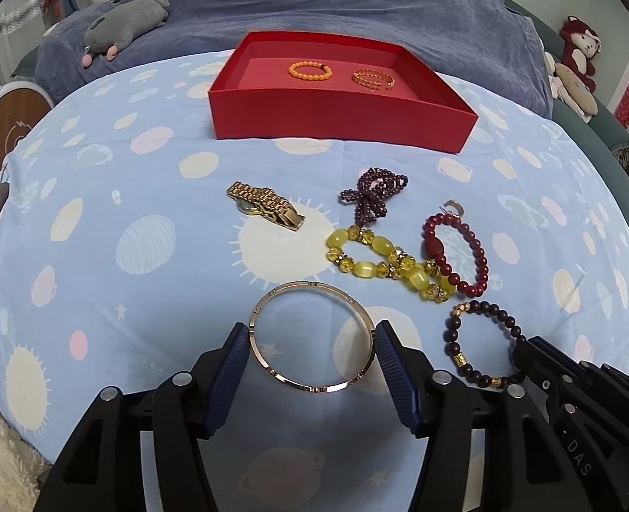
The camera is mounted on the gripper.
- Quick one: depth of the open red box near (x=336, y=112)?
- roughly 0.196 metres
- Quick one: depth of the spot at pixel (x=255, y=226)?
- roughly 0.167 metres
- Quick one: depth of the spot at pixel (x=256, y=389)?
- roughly 0.118 metres
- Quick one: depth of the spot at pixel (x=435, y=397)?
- roughly 0.069 metres
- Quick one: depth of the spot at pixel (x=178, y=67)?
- roughly 0.321 metres
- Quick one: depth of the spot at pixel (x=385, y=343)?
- roughly 0.104 metres
